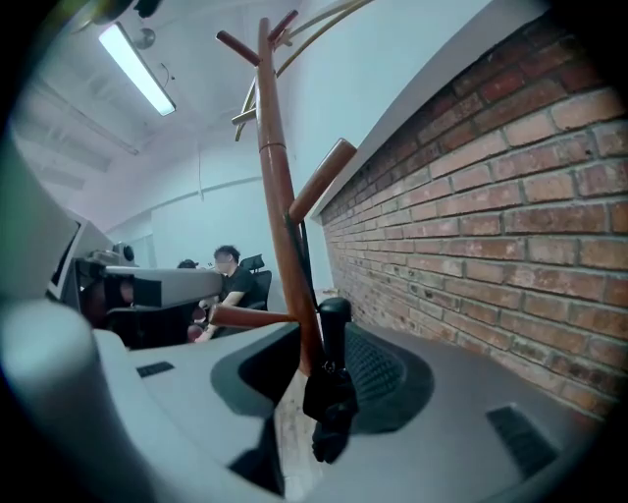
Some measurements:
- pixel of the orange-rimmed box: No orange-rimmed box visible
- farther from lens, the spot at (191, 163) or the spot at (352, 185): spot at (191, 163)
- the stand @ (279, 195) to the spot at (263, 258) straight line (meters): 1.9
